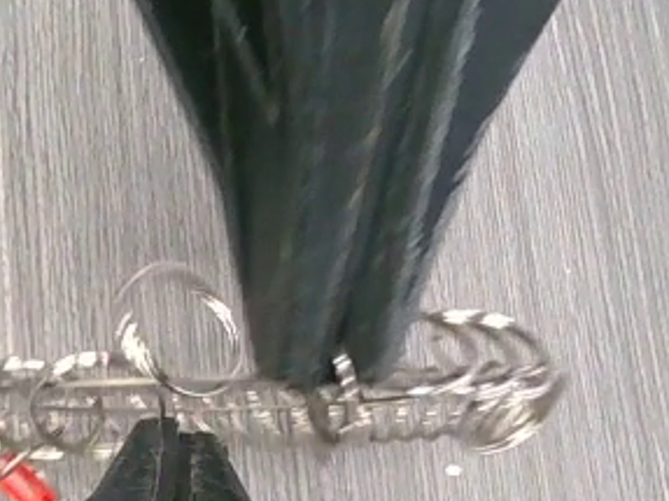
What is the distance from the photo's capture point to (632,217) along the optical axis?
40.1cm

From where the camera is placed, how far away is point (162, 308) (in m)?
0.318

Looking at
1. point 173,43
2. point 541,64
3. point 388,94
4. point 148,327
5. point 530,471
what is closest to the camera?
point 388,94

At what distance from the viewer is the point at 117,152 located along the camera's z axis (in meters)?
0.326

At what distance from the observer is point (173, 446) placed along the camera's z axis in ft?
0.419

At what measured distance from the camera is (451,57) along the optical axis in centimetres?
9.8

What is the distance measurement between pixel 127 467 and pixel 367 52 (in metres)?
0.060

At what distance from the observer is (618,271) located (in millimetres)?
393

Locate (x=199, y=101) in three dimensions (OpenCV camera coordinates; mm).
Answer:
(-19, -21, 127)

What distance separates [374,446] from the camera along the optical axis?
336 mm

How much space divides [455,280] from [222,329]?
9.6 cm

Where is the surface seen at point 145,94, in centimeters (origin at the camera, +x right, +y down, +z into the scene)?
(-6.9, -5.7, 33.5)

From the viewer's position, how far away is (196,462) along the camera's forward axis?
0.119 metres

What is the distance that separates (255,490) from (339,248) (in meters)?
0.224

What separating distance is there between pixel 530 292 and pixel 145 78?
17.0 centimetres

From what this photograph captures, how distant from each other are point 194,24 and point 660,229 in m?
0.319

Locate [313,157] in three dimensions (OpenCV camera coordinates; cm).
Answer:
(-0.2, -1.0, 10.0)

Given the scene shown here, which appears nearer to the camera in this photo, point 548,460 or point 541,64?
point 548,460

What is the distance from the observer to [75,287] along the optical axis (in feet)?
1.010

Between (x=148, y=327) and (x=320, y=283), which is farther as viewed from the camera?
(x=148, y=327)

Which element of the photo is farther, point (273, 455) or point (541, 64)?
point (541, 64)

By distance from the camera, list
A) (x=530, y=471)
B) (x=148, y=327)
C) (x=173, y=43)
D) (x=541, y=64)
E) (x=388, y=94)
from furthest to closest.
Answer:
1. (x=541, y=64)
2. (x=530, y=471)
3. (x=148, y=327)
4. (x=173, y=43)
5. (x=388, y=94)
